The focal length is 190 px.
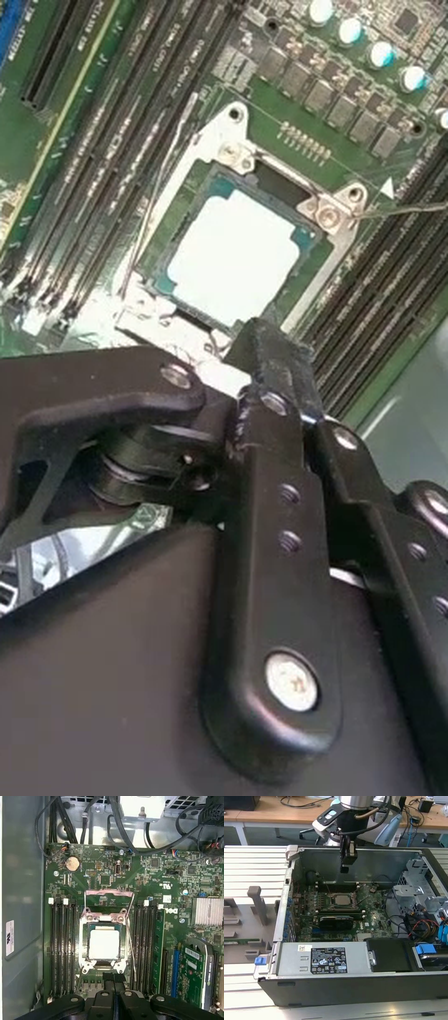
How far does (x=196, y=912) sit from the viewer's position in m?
0.286

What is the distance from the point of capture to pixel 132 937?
11.37 inches

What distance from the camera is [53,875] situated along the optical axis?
27.1 cm

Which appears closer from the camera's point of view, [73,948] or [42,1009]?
[42,1009]

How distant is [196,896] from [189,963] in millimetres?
106

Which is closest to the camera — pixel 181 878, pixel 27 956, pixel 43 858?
pixel 27 956

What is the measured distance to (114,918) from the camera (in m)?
0.279

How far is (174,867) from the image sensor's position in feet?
0.946

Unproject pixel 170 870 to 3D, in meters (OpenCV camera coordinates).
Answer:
(0.088, -0.056, 0.281)

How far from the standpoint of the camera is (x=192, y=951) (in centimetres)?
25.1

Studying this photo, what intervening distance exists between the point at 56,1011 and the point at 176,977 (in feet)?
0.805

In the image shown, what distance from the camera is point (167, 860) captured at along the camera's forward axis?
0.288m

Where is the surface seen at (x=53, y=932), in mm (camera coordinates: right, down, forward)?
(-88, 37, 273)

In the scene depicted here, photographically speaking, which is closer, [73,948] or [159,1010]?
[159,1010]

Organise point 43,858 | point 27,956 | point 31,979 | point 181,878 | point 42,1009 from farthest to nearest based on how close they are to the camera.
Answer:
point 181,878, point 43,858, point 31,979, point 27,956, point 42,1009

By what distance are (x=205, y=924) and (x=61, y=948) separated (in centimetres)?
22.4

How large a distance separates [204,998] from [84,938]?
17.7 cm

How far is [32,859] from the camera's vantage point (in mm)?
220

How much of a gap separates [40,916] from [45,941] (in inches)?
1.66

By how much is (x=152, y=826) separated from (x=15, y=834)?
0.683 feet

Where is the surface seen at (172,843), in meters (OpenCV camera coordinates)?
(0.089, -0.095, 0.275)

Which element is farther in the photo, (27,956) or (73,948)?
(73,948)

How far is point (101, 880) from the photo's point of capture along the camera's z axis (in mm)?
279
